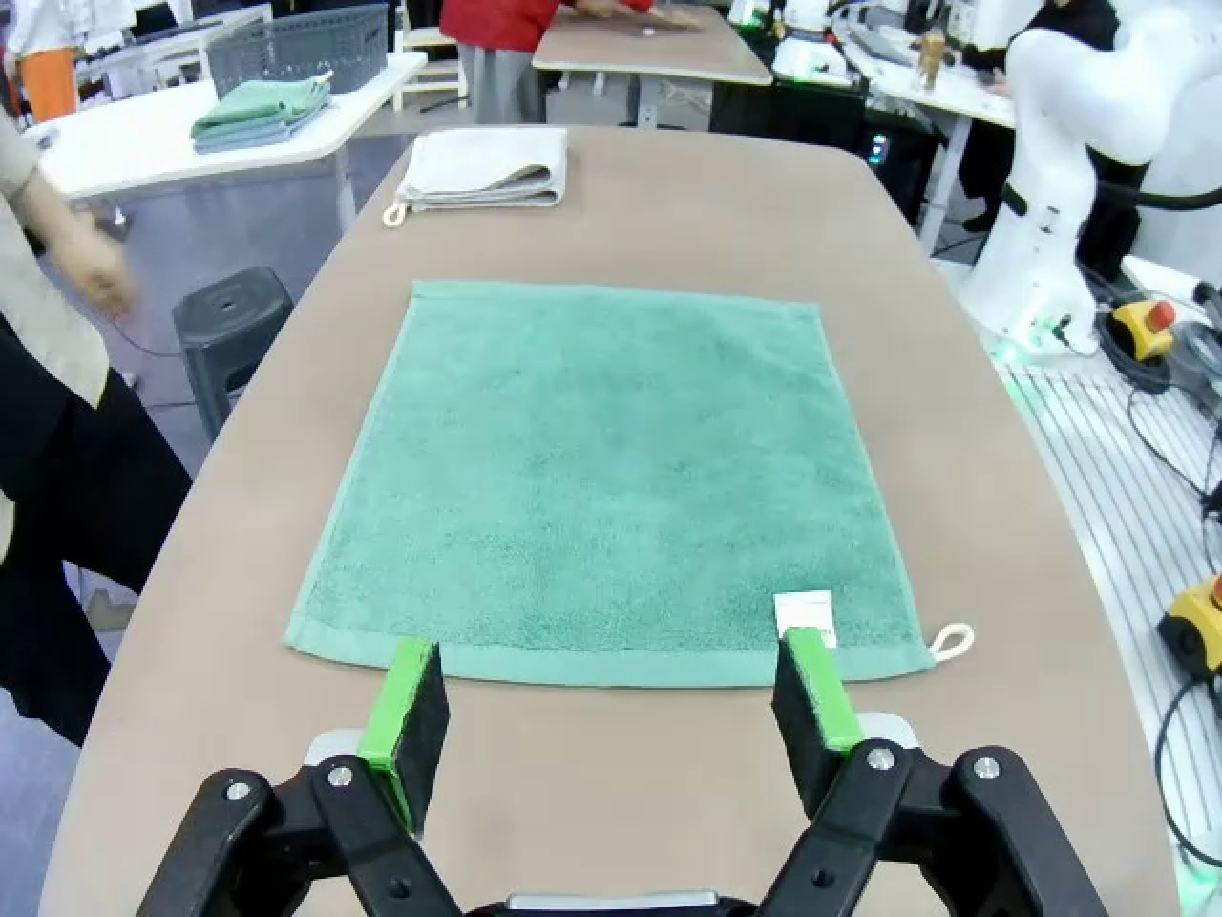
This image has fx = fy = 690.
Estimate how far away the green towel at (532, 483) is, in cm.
43.5
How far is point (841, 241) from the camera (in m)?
0.653
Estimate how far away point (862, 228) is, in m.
0.683
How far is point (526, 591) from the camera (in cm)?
36.1
